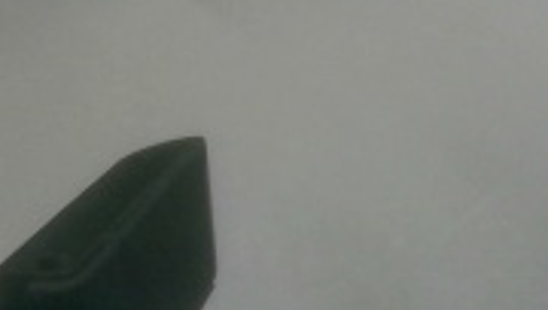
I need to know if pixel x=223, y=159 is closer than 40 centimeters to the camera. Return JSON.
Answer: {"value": true}
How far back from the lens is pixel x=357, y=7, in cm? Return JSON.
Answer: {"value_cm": 23.5}
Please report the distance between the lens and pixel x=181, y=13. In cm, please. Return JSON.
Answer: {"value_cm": 24.6}
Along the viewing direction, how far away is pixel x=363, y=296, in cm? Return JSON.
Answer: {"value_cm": 16.6}
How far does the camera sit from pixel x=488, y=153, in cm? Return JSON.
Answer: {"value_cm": 18.7}
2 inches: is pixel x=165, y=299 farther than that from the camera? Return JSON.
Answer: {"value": true}
